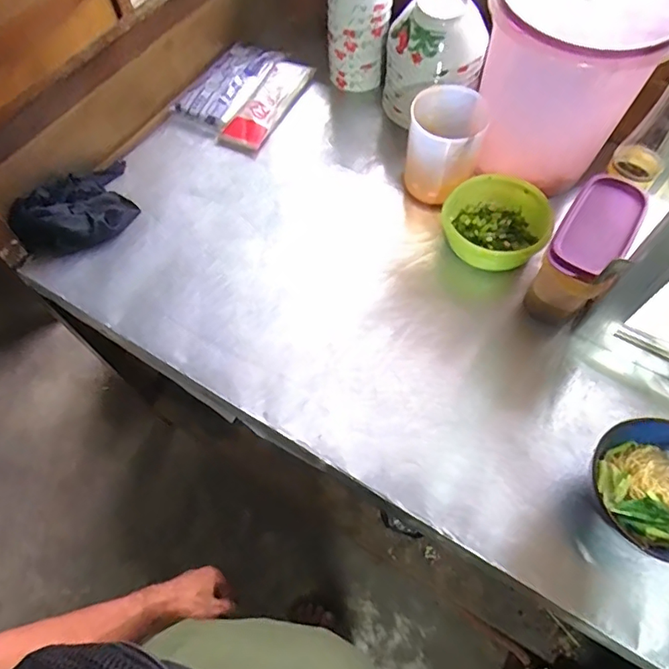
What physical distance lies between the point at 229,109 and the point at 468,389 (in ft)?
2.193

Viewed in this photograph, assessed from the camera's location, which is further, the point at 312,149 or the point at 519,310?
the point at 312,149

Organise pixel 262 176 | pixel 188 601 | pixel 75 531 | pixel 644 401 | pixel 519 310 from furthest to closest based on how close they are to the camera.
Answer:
pixel 75 531, pixel 262 176, pixel 519 310, pixel 644 401, pixel 188 601

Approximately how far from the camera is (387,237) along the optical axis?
805mm

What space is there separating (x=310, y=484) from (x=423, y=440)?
0.831 meters

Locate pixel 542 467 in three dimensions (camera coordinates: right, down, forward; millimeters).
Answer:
(265, 169, 639)

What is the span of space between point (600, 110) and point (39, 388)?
170.5cm

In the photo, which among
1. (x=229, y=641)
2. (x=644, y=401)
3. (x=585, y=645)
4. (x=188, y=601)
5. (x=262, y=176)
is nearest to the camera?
(x=229, y=641)

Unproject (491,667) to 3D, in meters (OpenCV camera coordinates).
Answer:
(0.374, 0.796, 1.202)

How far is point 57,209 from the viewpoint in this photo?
2.583 ft

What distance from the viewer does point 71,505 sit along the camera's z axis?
1.467 metres

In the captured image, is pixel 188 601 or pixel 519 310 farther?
pixel 519 310

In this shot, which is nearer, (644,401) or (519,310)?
(644,401)

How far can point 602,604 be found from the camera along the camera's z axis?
1.889ft

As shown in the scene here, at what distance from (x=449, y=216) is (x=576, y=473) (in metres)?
0.414

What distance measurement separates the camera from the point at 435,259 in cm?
79.1

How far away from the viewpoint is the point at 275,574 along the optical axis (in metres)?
1.386

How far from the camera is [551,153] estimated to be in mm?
754

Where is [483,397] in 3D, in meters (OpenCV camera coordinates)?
(0.199, 0.084, 0.671)

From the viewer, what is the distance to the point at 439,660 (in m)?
1.234

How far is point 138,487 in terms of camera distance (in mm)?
1473

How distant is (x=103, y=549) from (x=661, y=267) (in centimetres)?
151.0

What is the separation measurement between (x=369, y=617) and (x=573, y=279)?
105.2cm
